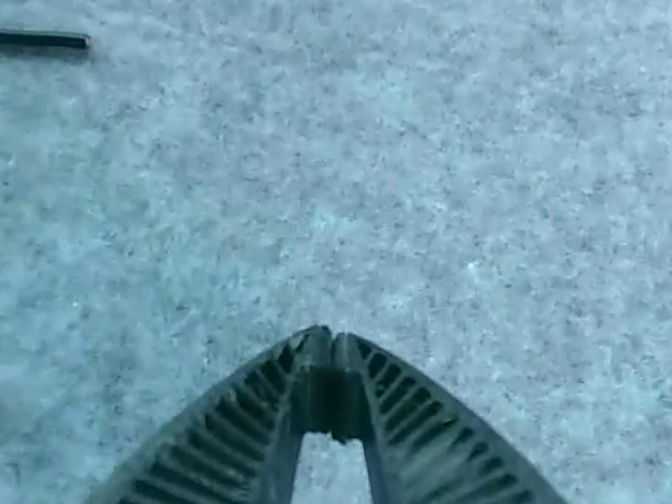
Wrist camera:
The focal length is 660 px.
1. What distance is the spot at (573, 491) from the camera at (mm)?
Around 153 millimetres.
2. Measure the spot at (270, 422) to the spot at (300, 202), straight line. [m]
That's roughly 0.075 metres.
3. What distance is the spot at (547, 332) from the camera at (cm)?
Depth: 16.2 centimetres.
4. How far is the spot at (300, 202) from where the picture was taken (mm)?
About 167 millimetres.
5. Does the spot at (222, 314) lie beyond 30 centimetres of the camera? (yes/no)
No
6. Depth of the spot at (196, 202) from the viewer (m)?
Looks like 0.167 metres.
